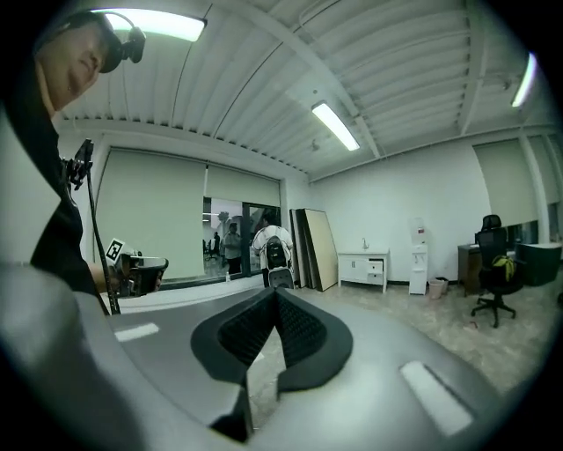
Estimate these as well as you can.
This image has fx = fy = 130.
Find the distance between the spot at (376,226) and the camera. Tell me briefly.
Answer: The depth is 261 centimetres.
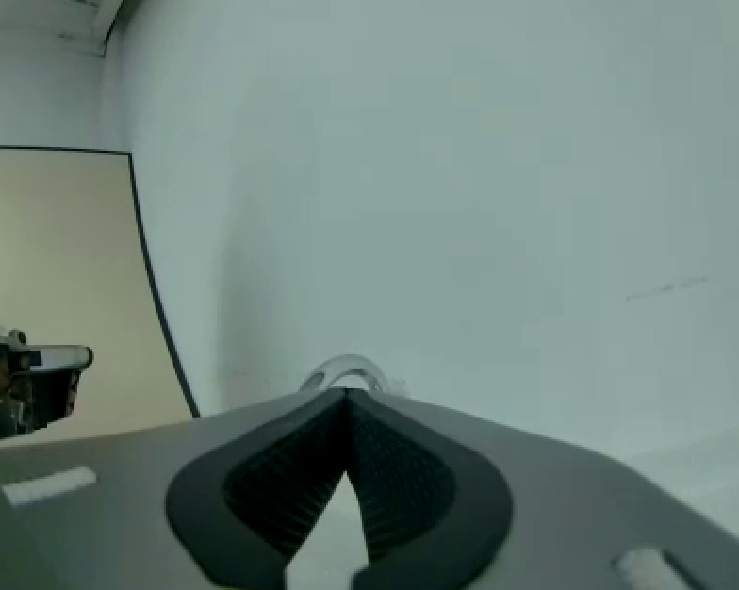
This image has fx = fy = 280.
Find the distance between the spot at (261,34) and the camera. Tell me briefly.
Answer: The depth is 43 centimetres.
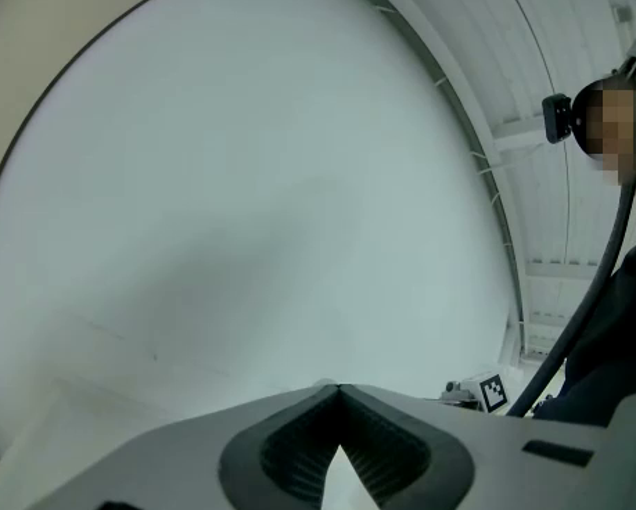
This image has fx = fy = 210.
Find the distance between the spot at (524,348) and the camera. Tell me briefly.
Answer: The depth is 383 centimetres.
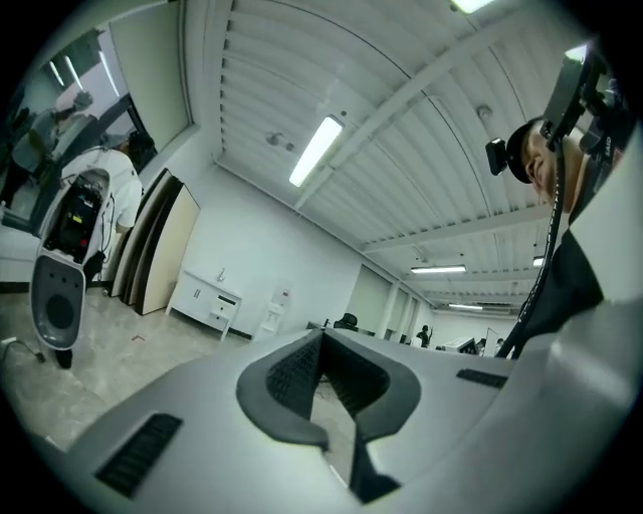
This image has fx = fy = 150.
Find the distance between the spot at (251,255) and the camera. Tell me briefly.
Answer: The depth is 283 centimetres.
